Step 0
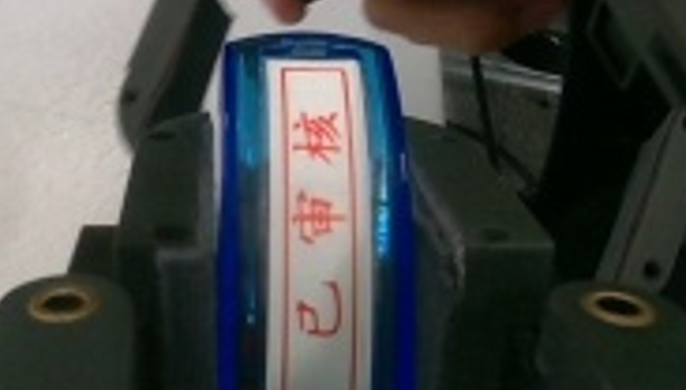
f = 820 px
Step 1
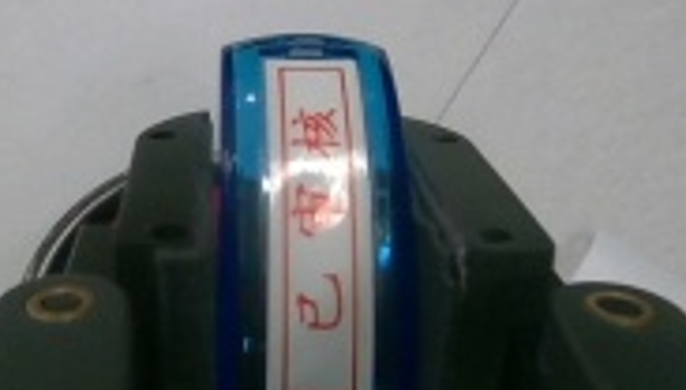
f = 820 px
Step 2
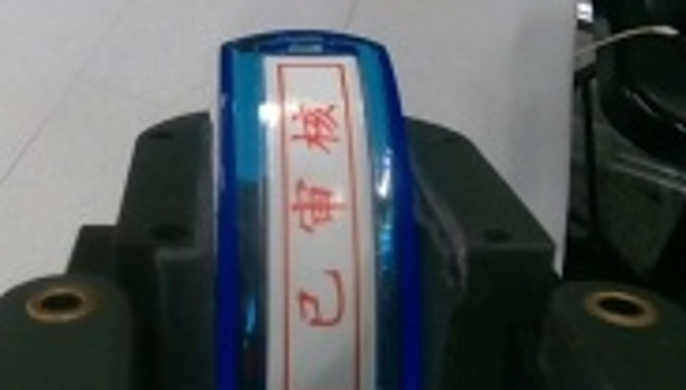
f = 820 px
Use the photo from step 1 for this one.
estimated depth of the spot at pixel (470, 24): 18.1 centimeters.
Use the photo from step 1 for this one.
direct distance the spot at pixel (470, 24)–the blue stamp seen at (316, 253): 9.9 centimeters.
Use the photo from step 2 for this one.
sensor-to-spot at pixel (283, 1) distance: 38.2 centimeters.
